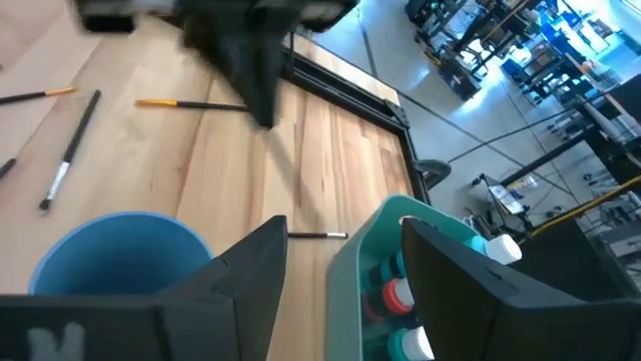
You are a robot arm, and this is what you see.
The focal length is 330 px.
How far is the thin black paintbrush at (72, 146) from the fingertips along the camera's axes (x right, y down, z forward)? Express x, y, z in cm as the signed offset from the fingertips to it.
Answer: -24.3, -5.2, 19.5
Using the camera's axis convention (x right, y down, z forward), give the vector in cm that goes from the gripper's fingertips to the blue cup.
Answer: -12.9, 2.6, 10.0
